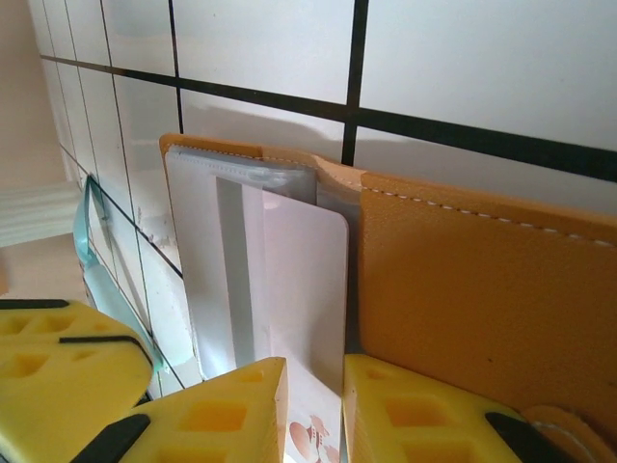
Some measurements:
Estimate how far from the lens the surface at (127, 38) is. The depth of the surface at (127, 38) is 0.188 meters.
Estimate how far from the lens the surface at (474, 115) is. The depth of the surface at (474, 115) is 0.063 meters.
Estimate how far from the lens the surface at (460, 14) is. The depth of the surface at (460, 14) is 0.061 meters.
